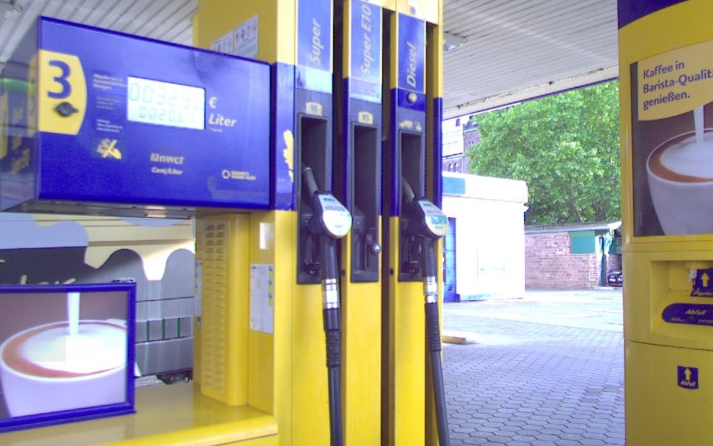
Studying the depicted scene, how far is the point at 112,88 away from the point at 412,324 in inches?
387

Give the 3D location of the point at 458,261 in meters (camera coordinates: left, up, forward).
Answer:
(-3.73, -1.36, 23.37)

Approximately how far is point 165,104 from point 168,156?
0.10 m

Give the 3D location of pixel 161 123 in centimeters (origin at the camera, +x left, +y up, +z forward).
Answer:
(38, 19, 131)

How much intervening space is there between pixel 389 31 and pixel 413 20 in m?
0.08

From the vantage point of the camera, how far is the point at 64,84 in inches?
54.3

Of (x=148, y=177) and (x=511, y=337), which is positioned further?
(x=511, y=337)

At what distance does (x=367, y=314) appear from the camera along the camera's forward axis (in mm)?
10520

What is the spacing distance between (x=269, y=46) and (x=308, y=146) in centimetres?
37

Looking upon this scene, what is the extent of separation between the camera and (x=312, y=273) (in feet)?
68.7

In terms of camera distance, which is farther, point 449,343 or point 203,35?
point 449,343

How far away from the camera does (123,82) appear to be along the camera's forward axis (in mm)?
1203

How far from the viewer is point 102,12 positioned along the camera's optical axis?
1255mm

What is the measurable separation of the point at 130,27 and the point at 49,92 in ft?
0.76

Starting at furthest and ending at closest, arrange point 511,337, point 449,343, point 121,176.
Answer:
1. point 511,337
2. point 449,343
3. point 121,176

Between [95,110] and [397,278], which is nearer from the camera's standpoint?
[95,110]

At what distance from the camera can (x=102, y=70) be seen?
1.43m

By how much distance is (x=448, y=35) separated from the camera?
2008 mm

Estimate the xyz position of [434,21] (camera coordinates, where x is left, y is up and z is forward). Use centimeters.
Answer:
(-21, 50, 169)

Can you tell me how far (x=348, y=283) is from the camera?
20.4m

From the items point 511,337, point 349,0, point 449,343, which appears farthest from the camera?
point 511,337

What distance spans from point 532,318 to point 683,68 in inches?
543

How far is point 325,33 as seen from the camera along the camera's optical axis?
181 cm
